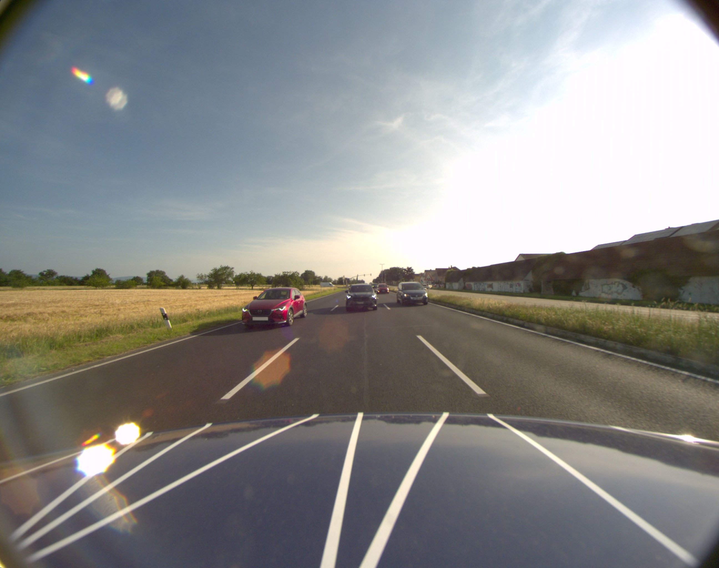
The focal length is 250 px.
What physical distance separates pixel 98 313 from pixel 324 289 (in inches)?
1664

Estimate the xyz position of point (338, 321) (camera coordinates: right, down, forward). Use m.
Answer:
(-1.02, 1.58, 11.55)

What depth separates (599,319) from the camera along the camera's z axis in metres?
7.07

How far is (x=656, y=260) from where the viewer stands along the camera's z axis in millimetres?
25826

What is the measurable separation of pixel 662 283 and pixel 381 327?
30.6 meters

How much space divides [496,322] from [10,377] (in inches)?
531

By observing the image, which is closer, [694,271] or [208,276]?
[694,271]

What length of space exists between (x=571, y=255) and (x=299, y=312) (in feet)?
147

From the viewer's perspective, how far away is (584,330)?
6462mm

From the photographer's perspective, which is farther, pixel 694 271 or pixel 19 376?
pixel 694 271

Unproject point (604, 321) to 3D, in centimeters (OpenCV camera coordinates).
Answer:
(653, 92, 677)

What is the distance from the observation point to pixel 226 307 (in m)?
18.2

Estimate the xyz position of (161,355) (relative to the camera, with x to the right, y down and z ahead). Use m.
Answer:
(-5.16, 1.77, 6.53)

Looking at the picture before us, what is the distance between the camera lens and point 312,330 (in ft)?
30.9

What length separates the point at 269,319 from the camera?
897cm

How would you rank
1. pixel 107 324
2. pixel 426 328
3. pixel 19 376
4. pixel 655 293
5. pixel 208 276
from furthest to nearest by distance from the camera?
1. pixel 208 276
2. pixel 655 293
3. pixel 107 324
4. pixel 426 328
5. pixel 19 376

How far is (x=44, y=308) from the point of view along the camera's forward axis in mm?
17512

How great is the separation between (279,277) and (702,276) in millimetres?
68714

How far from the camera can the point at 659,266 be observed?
24.9 m

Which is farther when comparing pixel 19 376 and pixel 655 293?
pixel 655 293

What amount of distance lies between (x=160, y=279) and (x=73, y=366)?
91.6 meters

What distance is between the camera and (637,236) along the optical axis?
46.1m

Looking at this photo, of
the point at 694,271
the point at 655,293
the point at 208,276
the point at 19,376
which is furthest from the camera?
the point at 208,276
